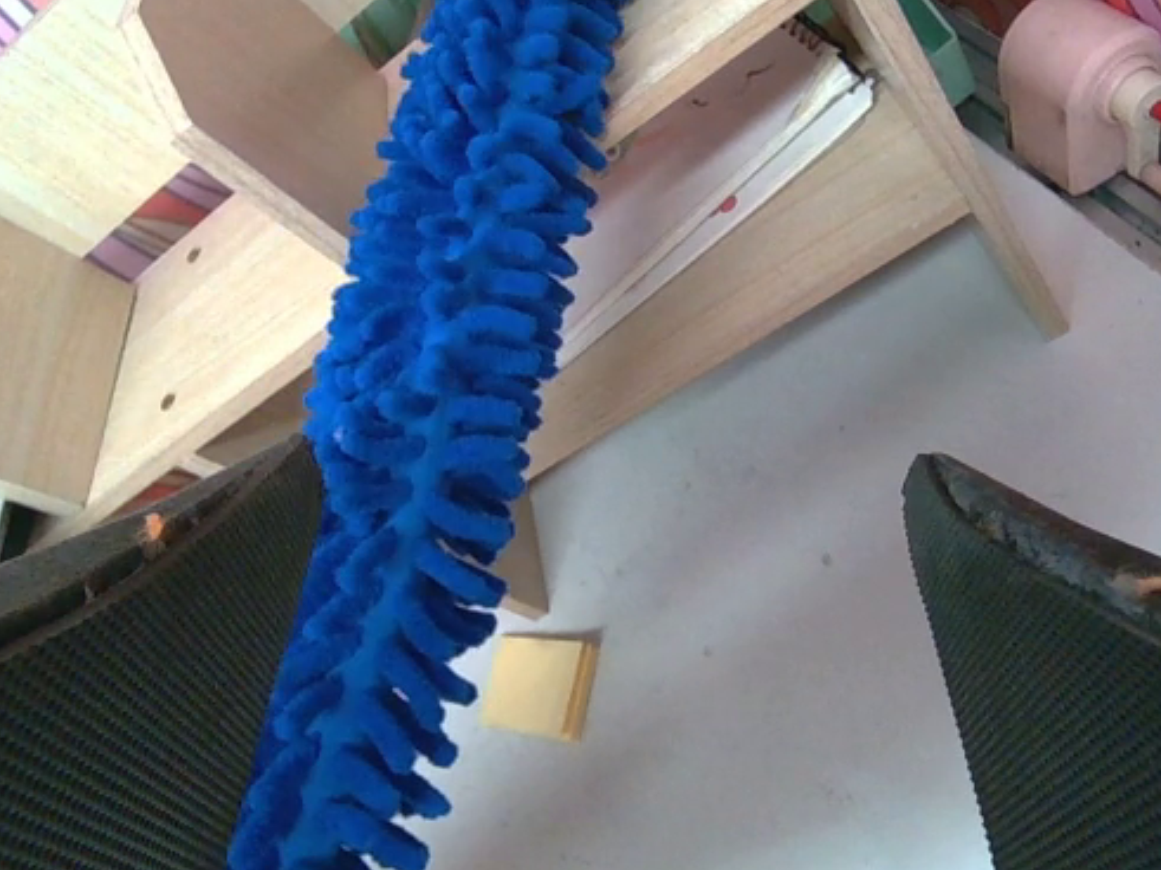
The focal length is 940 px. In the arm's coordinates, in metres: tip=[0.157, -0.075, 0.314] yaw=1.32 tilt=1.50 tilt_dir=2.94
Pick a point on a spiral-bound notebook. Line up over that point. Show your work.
Spiral-bound notebook: pixel (679, 185)
Going straight down, the gripper lands at: (1075, 786)
Error right in the picture ≈ -0.080 m
Error up in the picture ≈ 0.244 m
Picture right, in the arm's axes = (cos(yaw), sin(yaw)) = (cos(1.32), sin(1.32)) = (0.248, 0.969)
Picture up, in the arm's axes = (-sin(yaw), cos(yaw)) = (-0.969, 0.248)
Move = error right × picture right + error up × picture up = -0.080 × (0.248, 0.969) + 0.244 × (-0.969, 0.248) = (-0.256, -0.017) m
Goal = tip + move = (0.157, -0.075) + (-0.256, -0.017) = (-0.099, -0.092) m
Length of the move = √((-0.256)² + (-0.017)²) = 0.257 m
Lined up already (within 0.02 m)? 0.257 ≥ 0.02, so no
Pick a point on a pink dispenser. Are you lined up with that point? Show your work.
Pink dispenser: pixel (1088, 95)
Going straight down, the gripper lands at: (1075, 786)
Error right in the picture ≈ 0.091 m
Error up in the picture ≈ 0.286 m
Picture right, in the arm's axes = (cos(yaw), sin(yaw)) = (cos(1.32), sin(1.32)) = (0.248, 0.969)
Picture up, in the arm's axes = (-sin(yaw), cos(yaw)) = (-0.969, 0.248)
Move = error right × picture right + error up × picture up = 0.091 × (0.248, 0.969) + 0.286 × (-0.969, 0.248) = (-0.255, 0.159) m
Goal = tip + move = (0.157, -0.075) + (-0.255, 0.159) = (-0.098, 0.084) m
Length of the move = √((-0.255)² + 0.159²) = 0.301 m
Lined up (within 0.02 m)? 0.301 ≥ 0.02, so no
